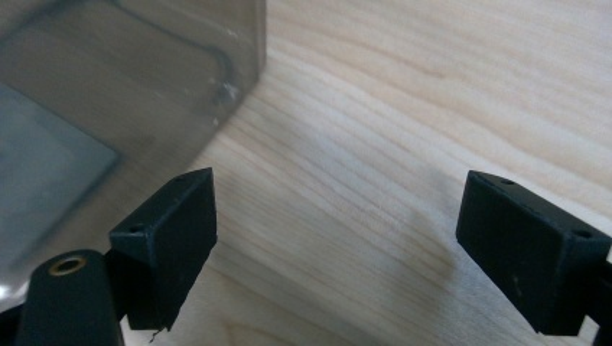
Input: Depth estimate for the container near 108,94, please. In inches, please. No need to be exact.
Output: 5 inches
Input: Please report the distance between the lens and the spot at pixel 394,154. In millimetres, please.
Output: 122 millimetres
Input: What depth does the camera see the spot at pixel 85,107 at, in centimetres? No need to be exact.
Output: 13 centimetres
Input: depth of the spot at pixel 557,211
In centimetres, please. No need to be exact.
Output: 7 centimetres
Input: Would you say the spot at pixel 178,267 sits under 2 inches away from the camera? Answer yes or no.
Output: no
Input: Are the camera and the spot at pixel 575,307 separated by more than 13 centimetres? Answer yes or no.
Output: no
